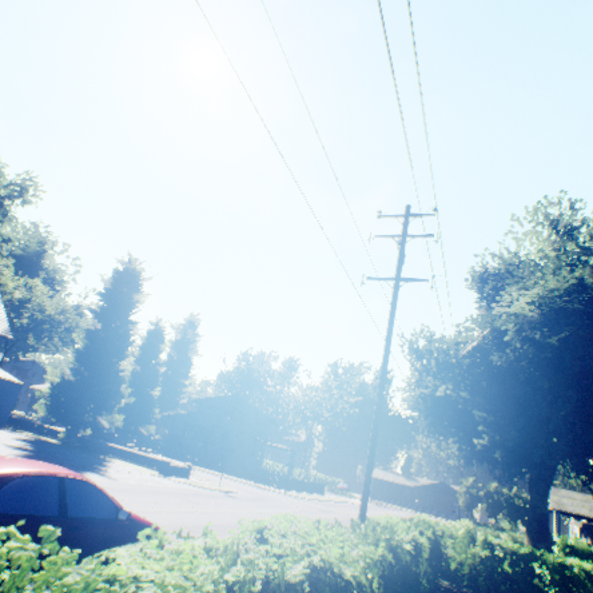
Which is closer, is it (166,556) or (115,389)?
(166,556)

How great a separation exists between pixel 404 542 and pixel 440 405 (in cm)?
2909

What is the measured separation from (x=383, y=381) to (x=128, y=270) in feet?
90.0

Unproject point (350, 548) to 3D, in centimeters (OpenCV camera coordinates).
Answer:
(59, 280, 475)

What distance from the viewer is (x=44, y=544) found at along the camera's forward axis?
1.65 metres

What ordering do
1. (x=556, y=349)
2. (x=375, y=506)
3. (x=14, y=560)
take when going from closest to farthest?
(x=14, y=560) → (x=556, y=349) → (x=375, y=506)

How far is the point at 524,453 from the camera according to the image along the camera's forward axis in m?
27.9

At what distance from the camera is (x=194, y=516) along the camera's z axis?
15.0 metres

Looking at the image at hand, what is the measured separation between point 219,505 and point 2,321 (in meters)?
29.6

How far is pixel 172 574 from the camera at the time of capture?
215 centimetres

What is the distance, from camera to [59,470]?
5.72 metres

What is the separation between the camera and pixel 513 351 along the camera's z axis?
88.9ft

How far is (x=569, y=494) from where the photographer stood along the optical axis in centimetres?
4477

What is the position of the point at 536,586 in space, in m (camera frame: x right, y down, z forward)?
(7.52, 9.19, 13.83)

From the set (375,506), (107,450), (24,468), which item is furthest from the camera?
(375,506)

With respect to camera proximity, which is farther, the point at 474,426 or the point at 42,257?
the point at 42,257

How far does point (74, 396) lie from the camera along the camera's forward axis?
31136 millimetres

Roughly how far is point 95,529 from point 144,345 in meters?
48.5

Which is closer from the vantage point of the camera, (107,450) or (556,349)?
(556,349)

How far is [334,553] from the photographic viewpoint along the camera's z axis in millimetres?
4107

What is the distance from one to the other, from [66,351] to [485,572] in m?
75.5

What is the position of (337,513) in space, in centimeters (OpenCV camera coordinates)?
(292, 1607, 3164)

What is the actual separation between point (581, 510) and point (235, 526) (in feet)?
133
